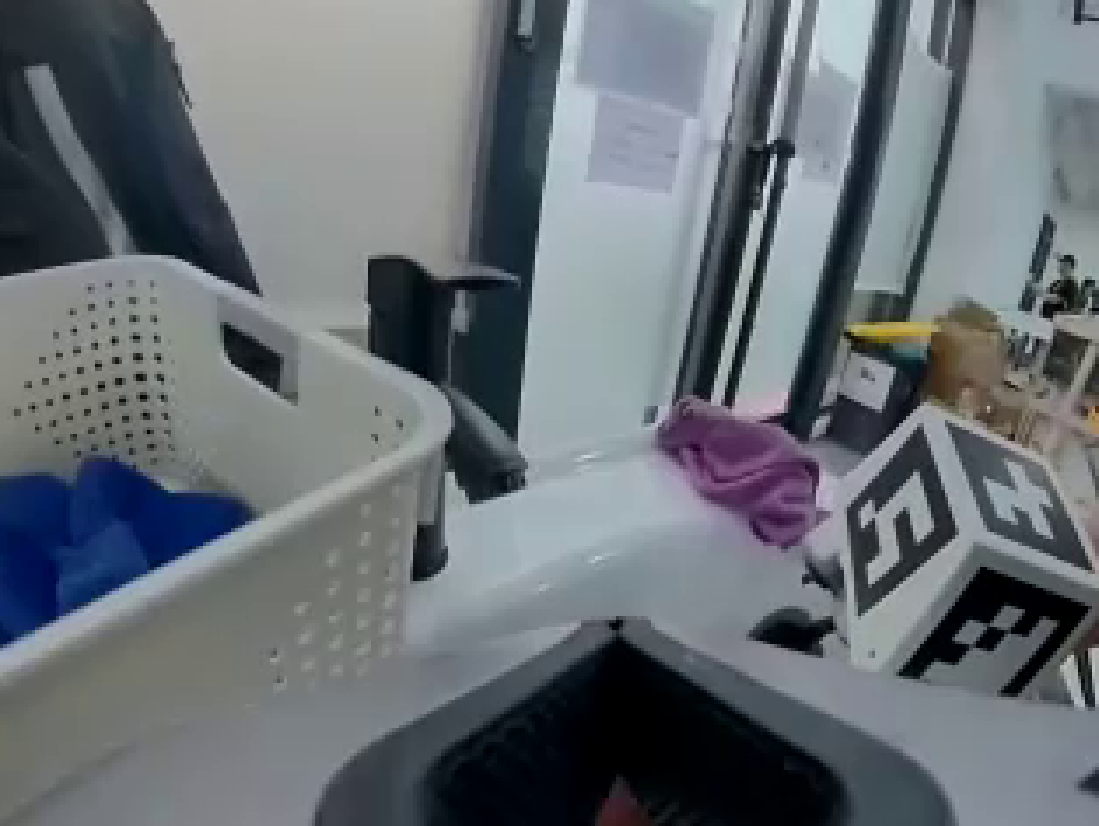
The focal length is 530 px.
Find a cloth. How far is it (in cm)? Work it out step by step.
Position in the image: (747, 467)
Endpoints: (715, 503), (773, 429)
Size in pixels = √((773 − 715)² + (503 − 429)²) = 94 px
Real size ≈ 7.3 cm
Depth = focal length × real size ÷ size in pixels = 530 × 7.3 ÷ 94 = 41.2 cm
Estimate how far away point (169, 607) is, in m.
0.082
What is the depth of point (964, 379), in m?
2.164
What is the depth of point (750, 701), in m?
0.069
